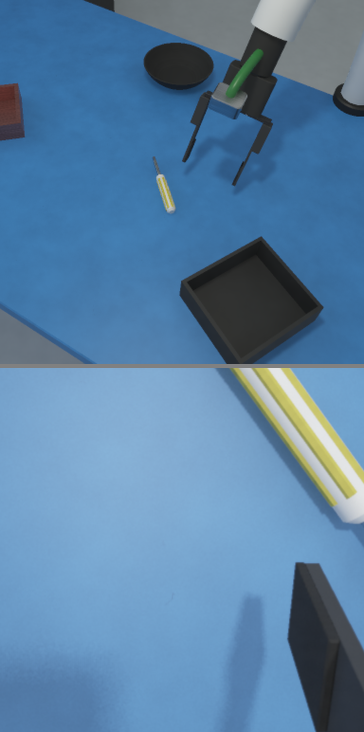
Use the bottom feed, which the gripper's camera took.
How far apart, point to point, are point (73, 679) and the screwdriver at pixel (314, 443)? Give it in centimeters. around 10.8cm
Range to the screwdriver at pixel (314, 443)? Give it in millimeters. around 182mm
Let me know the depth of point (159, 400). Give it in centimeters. around 19.0cm
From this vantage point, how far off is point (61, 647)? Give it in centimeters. around 18.7cm
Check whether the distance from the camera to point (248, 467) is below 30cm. yes
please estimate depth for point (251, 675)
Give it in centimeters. around 19.7cm
